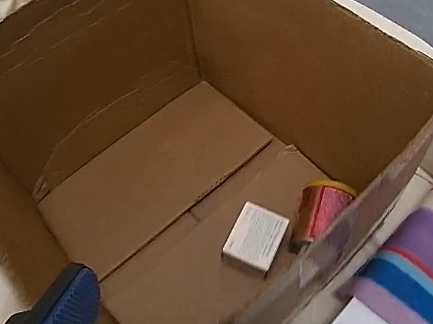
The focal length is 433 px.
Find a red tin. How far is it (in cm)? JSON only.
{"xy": [322, 208], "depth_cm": 38.4}
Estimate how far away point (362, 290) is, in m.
0.357
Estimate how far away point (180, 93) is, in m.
0.526
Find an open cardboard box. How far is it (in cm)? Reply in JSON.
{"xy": [98, 44], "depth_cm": 39.5}
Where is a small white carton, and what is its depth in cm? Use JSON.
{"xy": [256, 236], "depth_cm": 37.0}
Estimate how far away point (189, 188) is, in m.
0.456
